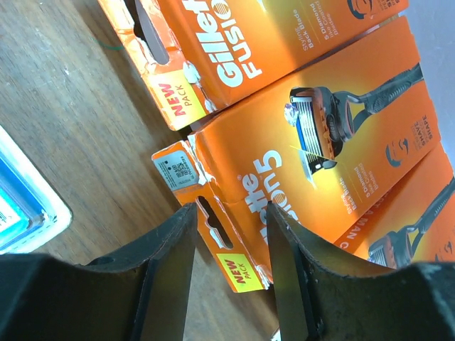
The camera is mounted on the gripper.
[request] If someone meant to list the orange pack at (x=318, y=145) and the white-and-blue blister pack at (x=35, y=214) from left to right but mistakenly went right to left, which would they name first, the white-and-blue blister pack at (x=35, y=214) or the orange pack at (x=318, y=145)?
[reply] the orange pack
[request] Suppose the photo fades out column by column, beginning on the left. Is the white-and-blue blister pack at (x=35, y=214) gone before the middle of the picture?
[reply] yes
